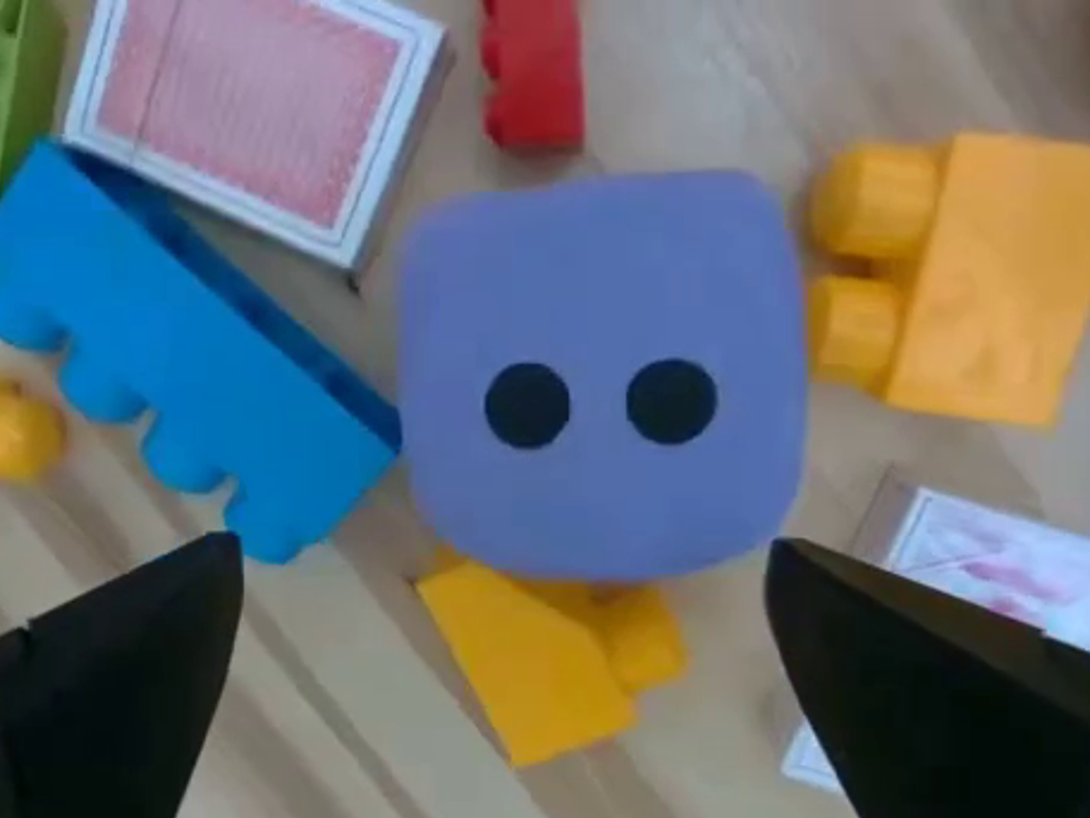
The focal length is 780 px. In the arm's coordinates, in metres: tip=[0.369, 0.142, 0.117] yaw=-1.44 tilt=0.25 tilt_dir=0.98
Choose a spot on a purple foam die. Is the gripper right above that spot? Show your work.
Purple foam die: at (601, 410)
Spot straight below the gripper: (535, 481)
Offset right in the picture ≈ 0.013 m
Offset up in the picture ≈ 0.014 m
Picture right, in the arm's axes = (cos(yaw), sin(yaw)) = (cos(-1.44), sin(-1.44)) = (0.130, -0.991)
Picture up, in the arm's axes = (-sin(yaw), cos(yaw)) = (0.991, 0.130)
Move = offset right × picture right + offset up × picture up = 0.013 × (0.130, -0.991) + 0.014 × (0.991, 0.130) = (0.016, -0.011) m
Target = tip + move = (0.369, 0.142) + (0.016, -0.011) = (0.385, 0.131) m
Length of the move = √(0.016² + (-0.011)²) = 0.019 m
Lined up (within 0.02 m)? 0.019 < 0.02, so yes
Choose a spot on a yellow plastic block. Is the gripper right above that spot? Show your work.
Yellow plastic block: at (976, 264)
Spot straight below the gripper: (535, 481)
Offset right in the picture ≈ 0.097 m
Offset up in the picture ≈ 0.044 m
Picture right, in the arm's axes = (cos(yaw), sin(yaw)) = (cos(-1.44), sin(-1.44)) = (0.130, -0.991)
Picture up, in the arm's axes = (-sin(yaw), cos(yaw)) = (0.991, 0.130)
Move = offset right × picture right + offset up × picture up = 0.097 × (0.130, -0.991) + 0.044 × (0.991, 0.130) = (0.056, -0.090) m
Target = tip + move = (0.369, 0.142) + (0.056, -0.090) = (0.425, 0.052) m
Length of the move = √(0.056² + (-0.090)²) = 0.106 m
Lined up (within 0.02 m)? 0.106 ≥ 0.02, so no
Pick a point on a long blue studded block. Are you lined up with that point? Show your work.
Long blue studded block: at (187, 393)
Spot straight below the gripper: (535, 481)
Offset right in the picture ≈ -0.099 m
Offset up in the picture ≈ 0.008 m
Picture right, in the arm's axes = (cos(yaw), sin(yaw)) = (cos(-1.44), sin(-1.44)) = (0.130, -0.991)
Picture up, in the arm's axes = (-sin(yaw), cos(yaw)) = (0.991, 0.130)
Move = offset right × picture right + offset up × picture up = -0.099 × (0.130, -0.991) + 0.008 × (0.991, 0.130) = (-0.005, 0.099) m
Target = tip + move = (0.369, 0.142) + (-0.005, 0.099) = (0.364, 0.241) m
Length of the move = √((-0.005)² + 0.099²) = 0.099 m
Lined up (within 0.02 m)? 0.099 ≥ 0.02, so no
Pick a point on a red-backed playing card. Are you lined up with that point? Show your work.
Red-backed playing card: at (256, 108)
Spot straight below the gripper: (535, 481)
Offset right in the picture ≈ -0.080 m
Offset up in the picture ≈ 0.084 m
Picture right, in the arm's axes = (cos(yaw), sin(yaw)) = (cos(-1.44), sin(-1.44)) = (0.130, -0.991)
Picture up, in the arm's axes = (-sin(yaw), cos(yaw)) = (0.991, 0.130)
Move = offset right × picture right + offset up × picture up = -0.080 × (0.130, -0.991) + 0.084 × (0.991, 0.130) = (0.073, 0.090) m
Target = tip + move = (0.369, 0.142) + (0.073, 0.090) = (0.442, 0.232) m
Length of the move = √(0.073² + 0.090²) = 0.116 m
Lined up (within 0.02 m)? 0.116 ≥ 0.02, so no
